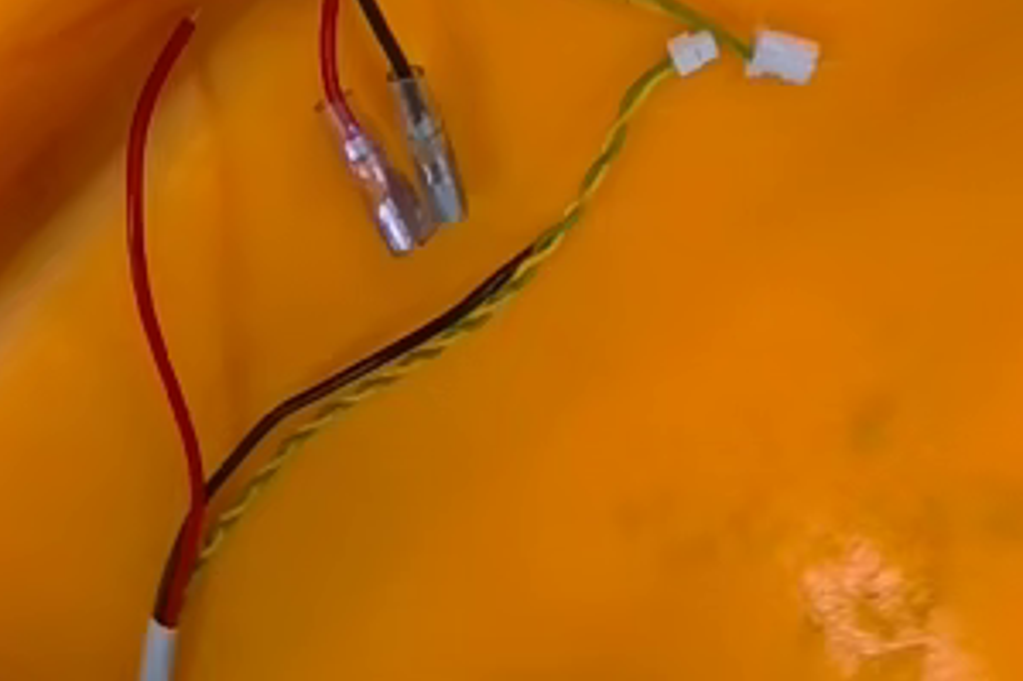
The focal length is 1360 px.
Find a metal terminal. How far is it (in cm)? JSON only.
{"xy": [422, 138], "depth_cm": 17.2}
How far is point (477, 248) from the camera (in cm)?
18.6
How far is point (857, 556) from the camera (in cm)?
20.7
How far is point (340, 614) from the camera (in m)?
0.21
